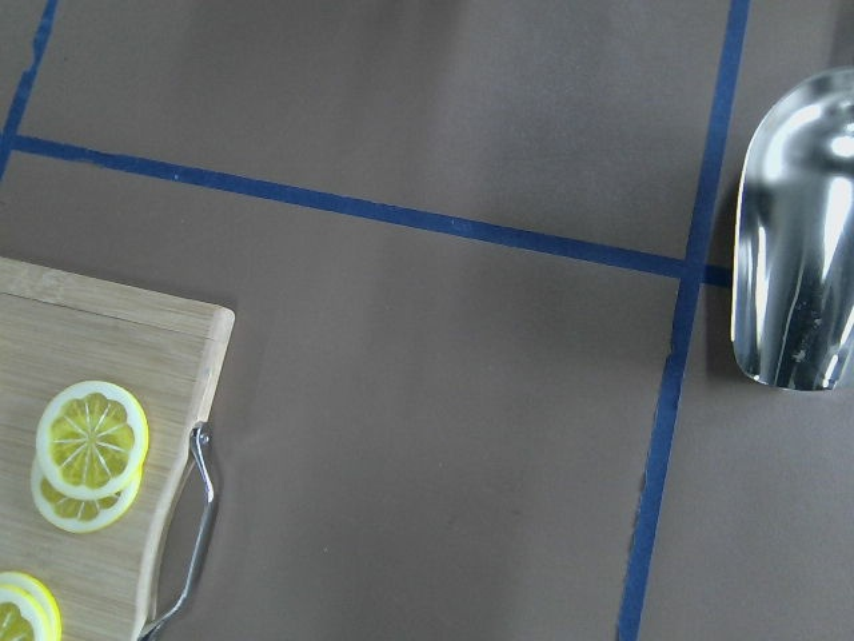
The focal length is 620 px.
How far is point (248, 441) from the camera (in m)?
0.331
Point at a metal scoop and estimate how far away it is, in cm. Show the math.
Pixel: (802, 172)
Edge pixels: (792, 90), (792, 389)
Apparent size = 389 - 90 = 299 px
Real size ~ 14.3 cm
Distance = focal length * real size / apparent size = 620 * 14.3 / 299 = 29.7 cm
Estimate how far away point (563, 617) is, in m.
0.303
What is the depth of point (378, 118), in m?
0.350
